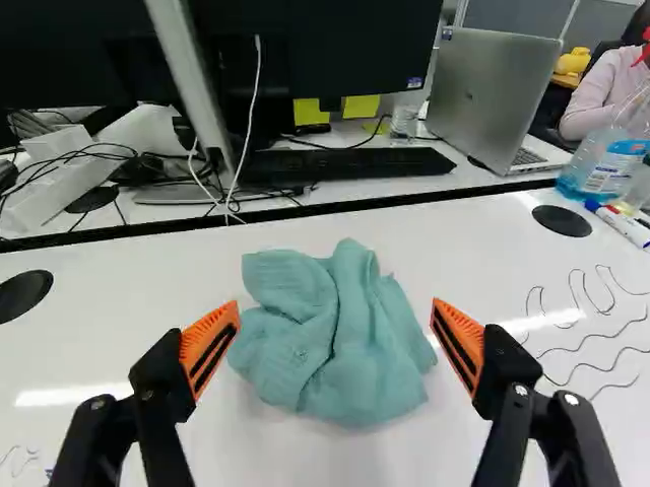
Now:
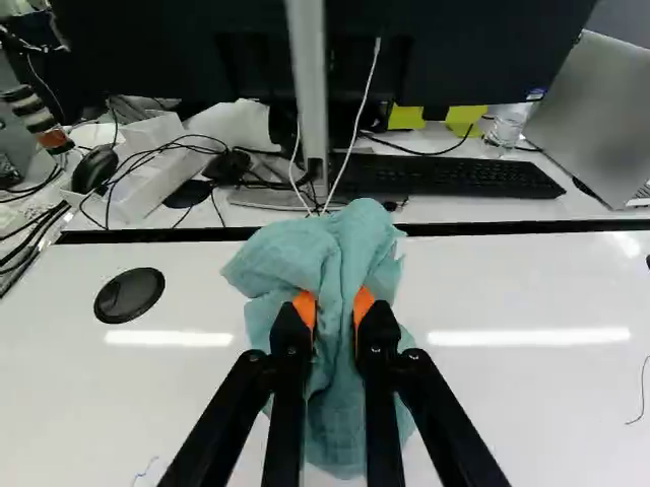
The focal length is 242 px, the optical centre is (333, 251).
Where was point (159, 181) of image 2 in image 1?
[61, 188]
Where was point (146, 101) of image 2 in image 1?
[53, 117]
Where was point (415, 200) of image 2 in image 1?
[323, 184]
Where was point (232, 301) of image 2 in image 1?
[123, 290]
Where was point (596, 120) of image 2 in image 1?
[474, 102]
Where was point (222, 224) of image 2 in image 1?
[123, 222]
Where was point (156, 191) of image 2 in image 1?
[58, 198]
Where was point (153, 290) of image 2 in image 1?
[40, 290]
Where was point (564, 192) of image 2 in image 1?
[455, 165]
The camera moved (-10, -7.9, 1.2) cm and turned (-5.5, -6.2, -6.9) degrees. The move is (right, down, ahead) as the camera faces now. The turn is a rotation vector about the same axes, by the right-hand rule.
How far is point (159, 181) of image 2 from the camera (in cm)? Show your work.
In image 1: (61, 188)
Lens distortion: too large to triangulate
Estimated depth ≈ 42.9 cm
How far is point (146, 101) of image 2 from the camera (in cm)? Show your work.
In image 1: (53, 117)
Lens distortion: too large to triangulate
Estimated depth ≈ 46.4 cm
